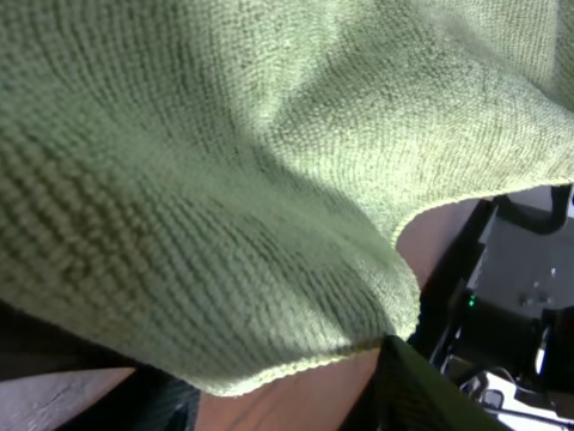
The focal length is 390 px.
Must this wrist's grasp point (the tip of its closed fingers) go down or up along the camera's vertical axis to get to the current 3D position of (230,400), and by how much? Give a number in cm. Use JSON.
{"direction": "down", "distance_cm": 2.6}

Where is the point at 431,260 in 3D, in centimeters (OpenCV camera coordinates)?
(12.6, 3.9, 33.9)

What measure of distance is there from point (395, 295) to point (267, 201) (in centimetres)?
3.9

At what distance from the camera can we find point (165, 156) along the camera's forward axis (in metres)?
0.067

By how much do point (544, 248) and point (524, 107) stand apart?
3.205m

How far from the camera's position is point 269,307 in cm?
6.8

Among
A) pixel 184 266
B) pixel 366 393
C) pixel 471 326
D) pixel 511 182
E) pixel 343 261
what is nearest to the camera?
pixel 184 266

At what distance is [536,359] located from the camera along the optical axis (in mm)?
315

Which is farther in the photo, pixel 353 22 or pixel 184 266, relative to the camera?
pixel 353 22

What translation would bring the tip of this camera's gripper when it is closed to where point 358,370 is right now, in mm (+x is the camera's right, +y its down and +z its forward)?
(47, 65, 152)

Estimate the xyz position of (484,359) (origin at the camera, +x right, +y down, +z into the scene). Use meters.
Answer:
(0.172, 0.126, 0.337)

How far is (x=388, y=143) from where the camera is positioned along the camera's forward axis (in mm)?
114

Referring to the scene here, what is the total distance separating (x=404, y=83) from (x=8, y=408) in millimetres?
115

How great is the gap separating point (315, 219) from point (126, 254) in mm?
49

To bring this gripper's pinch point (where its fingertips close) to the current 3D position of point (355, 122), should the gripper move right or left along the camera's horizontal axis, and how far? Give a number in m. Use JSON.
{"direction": "right", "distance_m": 0.020}

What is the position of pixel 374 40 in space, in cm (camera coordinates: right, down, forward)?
(2.4, -4.8, 10.5)

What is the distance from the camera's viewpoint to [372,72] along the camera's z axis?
0.345 feet

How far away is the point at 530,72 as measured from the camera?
5.62 inches

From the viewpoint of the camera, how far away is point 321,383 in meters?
0.195

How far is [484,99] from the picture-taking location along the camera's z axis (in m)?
0.122

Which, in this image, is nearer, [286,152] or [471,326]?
[286,152]

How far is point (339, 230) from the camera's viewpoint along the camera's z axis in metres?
0.099

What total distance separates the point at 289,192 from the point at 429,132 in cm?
5.3

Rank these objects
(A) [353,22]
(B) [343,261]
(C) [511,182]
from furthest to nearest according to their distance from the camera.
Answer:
(C) [511,182] → (A) [353,22] → (B) [343,261]

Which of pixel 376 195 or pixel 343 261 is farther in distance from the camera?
pixel 376 195

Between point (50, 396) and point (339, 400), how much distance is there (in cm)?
19.5

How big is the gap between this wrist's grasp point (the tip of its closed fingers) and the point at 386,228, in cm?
5.7
